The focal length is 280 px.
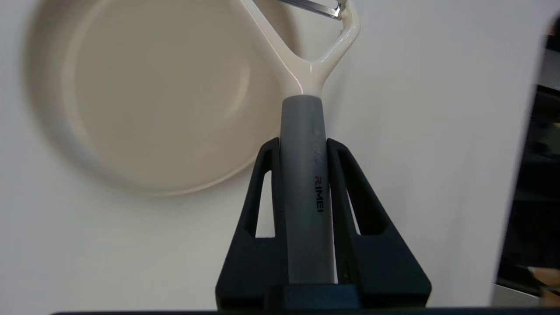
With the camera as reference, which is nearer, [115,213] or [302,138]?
[302,138]

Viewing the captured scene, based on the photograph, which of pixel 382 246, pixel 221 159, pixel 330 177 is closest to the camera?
pixel 382 246

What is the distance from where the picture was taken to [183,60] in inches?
9.75

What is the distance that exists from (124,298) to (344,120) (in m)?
0.24

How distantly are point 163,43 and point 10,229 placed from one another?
0.20 metres

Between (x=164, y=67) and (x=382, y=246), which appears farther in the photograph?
(x=164, y=67)

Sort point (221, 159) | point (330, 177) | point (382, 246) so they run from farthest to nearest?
point (221, 159) > point (330, 177) > point (382, 246)

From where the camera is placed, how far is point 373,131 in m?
0.25

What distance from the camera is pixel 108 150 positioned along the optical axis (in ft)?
0.76

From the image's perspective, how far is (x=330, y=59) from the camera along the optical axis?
134 millimetres

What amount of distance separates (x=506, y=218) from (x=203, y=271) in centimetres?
26.3

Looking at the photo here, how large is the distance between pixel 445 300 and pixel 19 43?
0.43m

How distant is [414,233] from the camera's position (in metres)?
0.24

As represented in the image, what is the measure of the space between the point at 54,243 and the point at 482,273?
363mm

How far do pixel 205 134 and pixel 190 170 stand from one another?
1.29 inches

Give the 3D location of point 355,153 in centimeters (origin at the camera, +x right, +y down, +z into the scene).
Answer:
(6.2, -0.7, 24.6)

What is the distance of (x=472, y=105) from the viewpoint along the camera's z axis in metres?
0.25

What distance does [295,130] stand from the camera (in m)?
0.12

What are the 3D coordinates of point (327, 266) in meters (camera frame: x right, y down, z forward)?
(0.016, 0.039, 0.103)

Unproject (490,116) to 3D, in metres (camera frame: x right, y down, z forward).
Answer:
(0.184, -0.040, 0.250)

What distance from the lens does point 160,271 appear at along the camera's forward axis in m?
0.23

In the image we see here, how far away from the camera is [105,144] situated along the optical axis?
23.3 centimetres

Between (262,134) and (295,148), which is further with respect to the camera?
(262,134)
